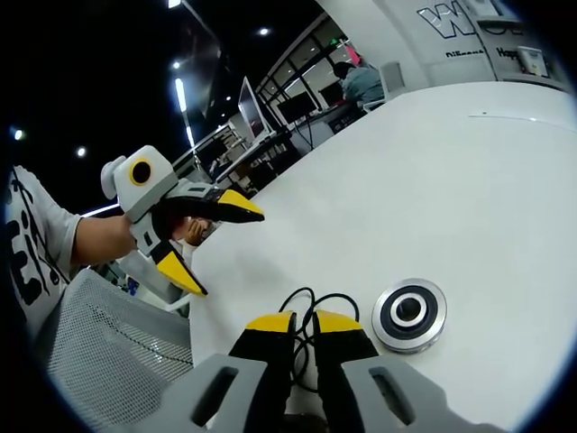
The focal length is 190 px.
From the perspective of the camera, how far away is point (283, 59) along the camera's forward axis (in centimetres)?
283.4

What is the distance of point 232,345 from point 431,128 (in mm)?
436

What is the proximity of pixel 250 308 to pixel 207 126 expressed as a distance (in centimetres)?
481.7

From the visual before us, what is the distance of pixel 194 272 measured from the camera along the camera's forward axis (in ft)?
1.110

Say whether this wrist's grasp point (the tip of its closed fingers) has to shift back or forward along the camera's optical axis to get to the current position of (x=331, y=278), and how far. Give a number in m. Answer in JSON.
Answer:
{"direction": "forward", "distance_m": 0.026}

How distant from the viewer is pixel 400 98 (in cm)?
63.6

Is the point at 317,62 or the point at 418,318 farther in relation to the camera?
the point at 317,62

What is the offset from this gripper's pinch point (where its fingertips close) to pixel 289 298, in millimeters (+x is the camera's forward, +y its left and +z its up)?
(31, 10, -4)

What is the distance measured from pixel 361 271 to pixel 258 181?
133.51 inches

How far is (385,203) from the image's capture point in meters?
0.185

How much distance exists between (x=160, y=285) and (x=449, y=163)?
1138 millimetres

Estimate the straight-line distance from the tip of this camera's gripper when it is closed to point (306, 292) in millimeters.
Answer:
28

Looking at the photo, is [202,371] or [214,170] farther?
[214,170]

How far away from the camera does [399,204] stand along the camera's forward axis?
0.557 feet

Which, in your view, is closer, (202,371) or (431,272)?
(202,371)

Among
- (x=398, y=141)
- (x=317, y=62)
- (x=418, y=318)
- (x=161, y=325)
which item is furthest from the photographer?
(x=317, y=62)

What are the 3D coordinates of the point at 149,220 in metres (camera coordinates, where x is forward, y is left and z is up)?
(0.163, 0.161, 0.002)

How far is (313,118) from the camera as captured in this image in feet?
6.303

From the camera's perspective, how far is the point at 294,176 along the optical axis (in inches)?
18.03

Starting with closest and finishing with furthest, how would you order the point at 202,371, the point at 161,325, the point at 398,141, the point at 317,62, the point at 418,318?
the point at 202,371 → the point at 418,318 → the point at 161,325 → the point at 398,141 → the point at 317,62

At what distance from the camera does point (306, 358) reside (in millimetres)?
103

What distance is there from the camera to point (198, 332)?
7.16 inches

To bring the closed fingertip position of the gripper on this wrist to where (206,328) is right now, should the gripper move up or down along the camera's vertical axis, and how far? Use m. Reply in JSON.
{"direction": "down", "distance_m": 0.063}

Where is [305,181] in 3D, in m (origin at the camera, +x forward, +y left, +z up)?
(0.379, -0.017, 0.081)

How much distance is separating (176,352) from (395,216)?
0.989ft

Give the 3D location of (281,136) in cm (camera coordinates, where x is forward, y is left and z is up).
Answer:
(67.8, 5.7, 32.6)

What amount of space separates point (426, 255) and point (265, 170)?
3.284m
